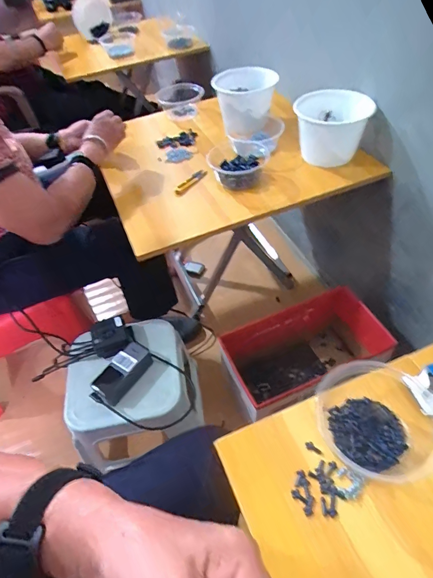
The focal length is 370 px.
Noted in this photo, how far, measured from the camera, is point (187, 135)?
3.363 ft

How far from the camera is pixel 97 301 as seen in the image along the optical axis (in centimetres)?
138.3

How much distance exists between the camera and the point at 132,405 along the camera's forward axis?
30.96 inches

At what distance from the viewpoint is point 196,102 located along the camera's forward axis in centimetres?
113.5

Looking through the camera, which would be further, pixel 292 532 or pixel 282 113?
pixel 282 113

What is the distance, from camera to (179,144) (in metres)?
1.028

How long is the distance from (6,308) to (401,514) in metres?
0.937

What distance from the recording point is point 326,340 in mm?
1033

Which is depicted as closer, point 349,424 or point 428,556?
point 428,556

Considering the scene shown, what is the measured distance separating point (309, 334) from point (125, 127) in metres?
0.766

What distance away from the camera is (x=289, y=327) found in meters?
1.013

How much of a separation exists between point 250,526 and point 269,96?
3.064 feet

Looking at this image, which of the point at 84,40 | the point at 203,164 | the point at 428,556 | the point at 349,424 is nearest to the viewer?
the point at 428,556

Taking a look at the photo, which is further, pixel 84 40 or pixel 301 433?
pixel 84 40

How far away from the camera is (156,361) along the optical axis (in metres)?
0.848

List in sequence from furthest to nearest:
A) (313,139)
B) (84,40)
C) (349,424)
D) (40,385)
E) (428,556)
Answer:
(84,40), (40,385), (313,139), (349,424), (428,556)

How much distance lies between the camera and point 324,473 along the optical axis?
43.4cm

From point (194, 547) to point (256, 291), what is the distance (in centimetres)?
112.6

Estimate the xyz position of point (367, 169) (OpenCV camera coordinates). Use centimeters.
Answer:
(34.4, -27.3, 84.1)

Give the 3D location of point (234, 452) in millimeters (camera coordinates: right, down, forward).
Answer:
(22, 204, 459)

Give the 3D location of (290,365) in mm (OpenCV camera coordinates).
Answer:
(214, 220, 1065)

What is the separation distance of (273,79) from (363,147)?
0.939 ft

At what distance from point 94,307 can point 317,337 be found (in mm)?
805
